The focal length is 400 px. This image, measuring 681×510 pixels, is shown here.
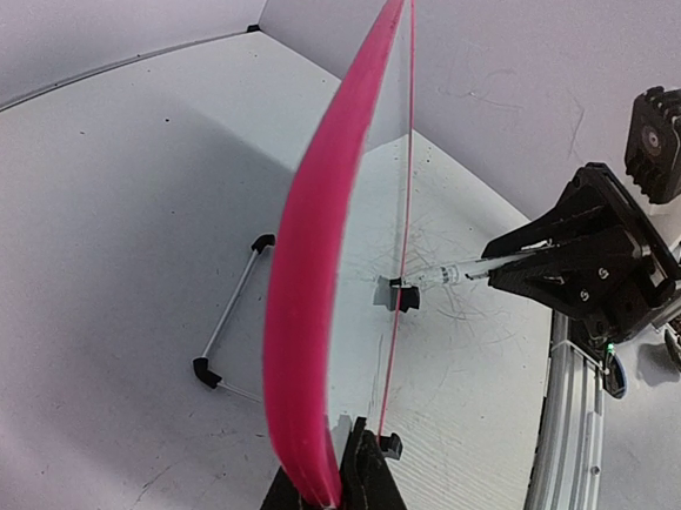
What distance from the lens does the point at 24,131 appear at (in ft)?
1.079

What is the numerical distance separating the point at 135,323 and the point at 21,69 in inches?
14.72

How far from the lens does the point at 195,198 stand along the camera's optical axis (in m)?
0.384

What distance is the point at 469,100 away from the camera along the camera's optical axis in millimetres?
657

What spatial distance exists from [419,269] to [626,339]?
27.7 cm

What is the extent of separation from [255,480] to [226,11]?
741 millimetres

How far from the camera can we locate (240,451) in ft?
0.851

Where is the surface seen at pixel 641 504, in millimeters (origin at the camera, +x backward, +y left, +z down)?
(-365, -411, 345)

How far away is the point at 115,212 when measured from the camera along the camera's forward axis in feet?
1.085

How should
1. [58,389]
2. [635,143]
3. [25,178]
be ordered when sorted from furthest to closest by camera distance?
1. [25,178]
2. [58,389]
3. [635,143]

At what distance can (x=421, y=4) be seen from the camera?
596 mm

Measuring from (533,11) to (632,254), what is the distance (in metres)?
0.555

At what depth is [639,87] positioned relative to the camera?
0.498 m

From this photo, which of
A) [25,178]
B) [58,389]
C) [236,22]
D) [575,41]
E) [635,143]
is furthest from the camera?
[236,22]

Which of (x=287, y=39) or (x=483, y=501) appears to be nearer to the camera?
(x=483, y=501)

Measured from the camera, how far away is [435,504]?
290 mm

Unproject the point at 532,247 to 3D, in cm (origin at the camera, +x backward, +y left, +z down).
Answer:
(-21.3, -11.0, -0.4)

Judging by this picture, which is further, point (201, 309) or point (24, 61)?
point (24, 61)

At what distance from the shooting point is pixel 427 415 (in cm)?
34.5

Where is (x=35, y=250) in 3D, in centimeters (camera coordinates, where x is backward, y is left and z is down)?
(-27.0, 25.6, -0.1)

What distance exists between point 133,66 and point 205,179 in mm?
253

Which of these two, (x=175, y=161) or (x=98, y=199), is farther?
(x=175, y=161)

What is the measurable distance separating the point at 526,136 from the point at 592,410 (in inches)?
18.43
